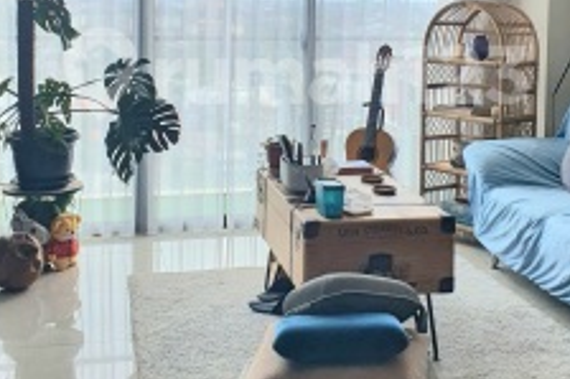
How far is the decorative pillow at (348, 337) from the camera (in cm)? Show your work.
Endpoints: (272, 342), (408, 338)
Physical size ≈ 40.9 cm
Size in the image = √((408 − 272)² + (342 − 338)²) = 136 px
Focal length ≈ 880 px
Depth = focal length × physical size / size in the image = 880 × 40.9 / 136 = 264.6 cm
